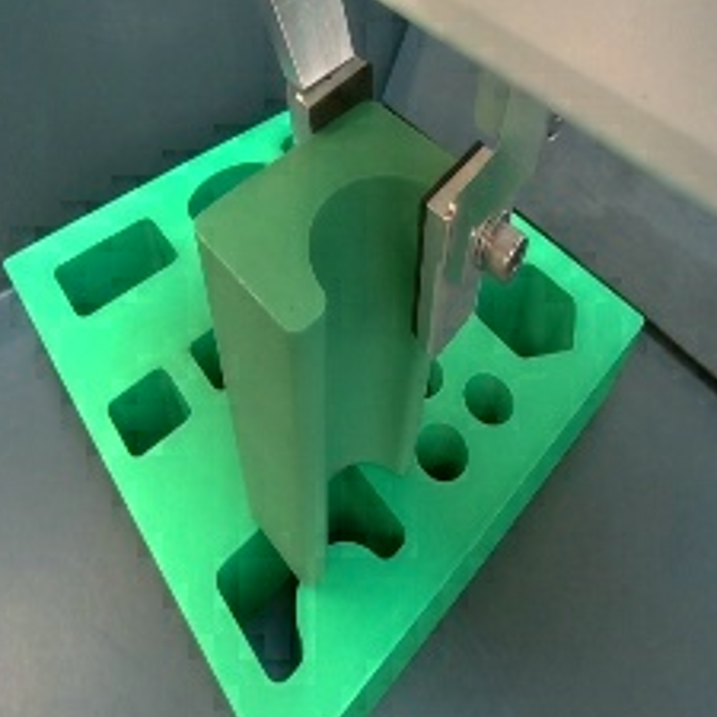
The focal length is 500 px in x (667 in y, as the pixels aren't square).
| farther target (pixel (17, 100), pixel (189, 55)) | pixel (189, 55) |
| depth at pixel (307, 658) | 15.9 cm |
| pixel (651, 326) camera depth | 31.5 cm |
